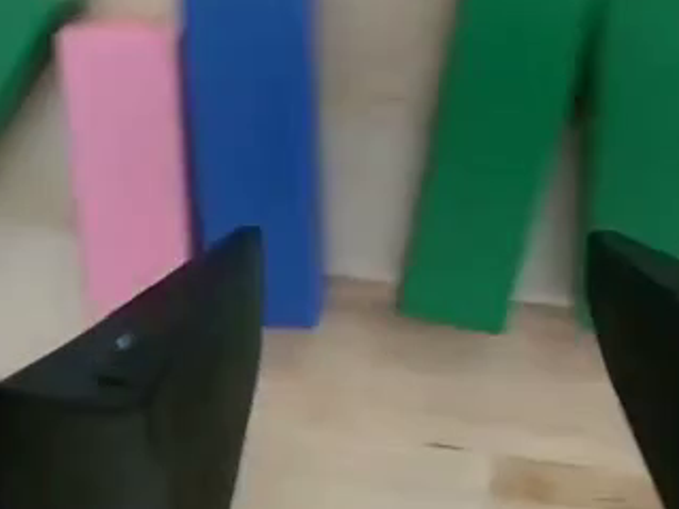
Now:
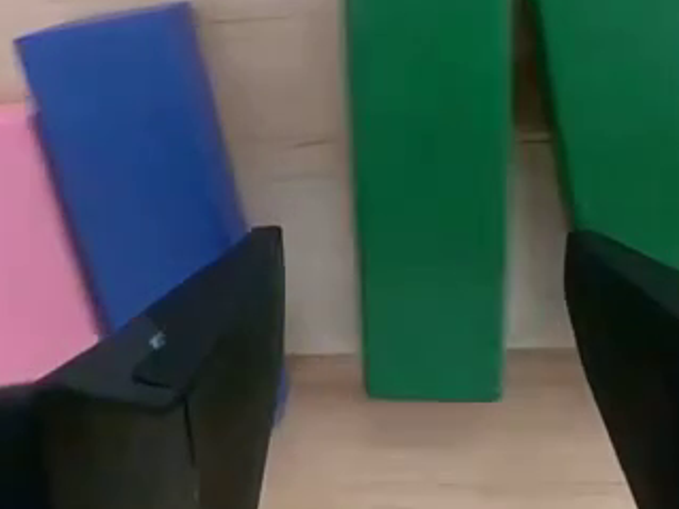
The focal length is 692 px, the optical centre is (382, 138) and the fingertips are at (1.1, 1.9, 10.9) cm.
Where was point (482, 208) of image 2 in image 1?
[522, 177]
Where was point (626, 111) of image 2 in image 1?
[648, 120]
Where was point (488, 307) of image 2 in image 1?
[512, 256]
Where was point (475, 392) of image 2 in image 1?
[486, 325]
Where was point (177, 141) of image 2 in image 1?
[290, 80]
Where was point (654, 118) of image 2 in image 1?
[667, 129]
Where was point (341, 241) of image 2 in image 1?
[400, 187]
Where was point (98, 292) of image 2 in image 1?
[198, 199]
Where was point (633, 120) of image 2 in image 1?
[651, 128]
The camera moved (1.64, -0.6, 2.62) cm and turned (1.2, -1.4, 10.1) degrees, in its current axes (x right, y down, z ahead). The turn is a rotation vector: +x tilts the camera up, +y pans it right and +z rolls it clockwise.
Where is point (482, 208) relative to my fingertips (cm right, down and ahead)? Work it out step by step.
Same point in image 1: (522, 177)
Lens distortion: small
Without the rotation = (522, 177) rotated by (-1.2, 1.4, -10.1) degrees = (546, 165)
Parallax in x = 546 - 482 = 64 px
Pixels from centre = 546 - 382 = 164 px
Depth = (focal length * move right - pixels from centre * move ahead) / parallax = (692 * 1.64 - 164 * 2.62) / 64 = (1134.88 - 429.68) / 64 = 705.2 / 64 = 11.0 cm
Right of the camera = (x - centre x) * depth / focal length = (482 - 382) * 11.0 / 692 = 1.6 cm
Down from the camera = (y - centre y) * depth / focal length = (208 - 138) * 11.0 / 692 = 1.1 cm
From the fingertips = (right, down, depth) - fingertips = (1.6, 1.1, 11.0) - (1.1, 1.9, 10.9) = (0.5, -0.8, 0.1) cm
Between the fingers? yes
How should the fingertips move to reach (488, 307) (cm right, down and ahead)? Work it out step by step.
Same point in image 1: (512, 256)
Lens distortion: small
Without the rotation = (512, 256) rotated by (-1.2, 1.4, -10.1) degrees = (550, 245)
Parallax in x = 550 - 488 = 62 px
Pixels from centre = 550 - 382 = 168 px
Depth = (focal length * move right - pixels from centre * move ahead) / parallax = (692 * 1.64 - 168 * 2.62) / 62 = (1134.88 - 440.16) / 62 = 694.72 / 62 = 11.2 cm
Right of the camera = (x - centre x) * depth / focal length = (488 - 382) * 11.2 / 692 = 1.7 cm
Down from the camera = (y - centre y) * depth / focal length = (307 - 138) * 11.2 / 692 = 2.7 cm
From the fingertips = (right, down, depth) - fingertips = (1.7, 2.7, 11.2) - (1.1, 1.9, 10.9) = (0.6, 0.8, 0.3) cm
Between the fingers? yes
